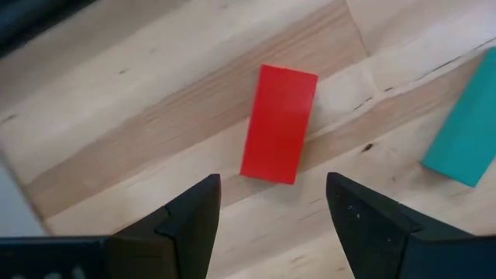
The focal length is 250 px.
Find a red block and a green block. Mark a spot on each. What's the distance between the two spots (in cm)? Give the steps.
Red block: pixel (280, 123), depth ≈ 13.5 cm
Green block: pixel (470, 143), depth ≈ 14.0 cm
Offset across the image ≈ 10.8 cm
Depth offset = 14.0 − 13.5 = 0.5 cm
Straight-line distance = √(offset across the image² + depth offset²) = √(10.8² + 0.5²) = 10.8 cm
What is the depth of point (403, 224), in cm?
6.3
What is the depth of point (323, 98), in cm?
15.2
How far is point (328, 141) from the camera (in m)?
0.15
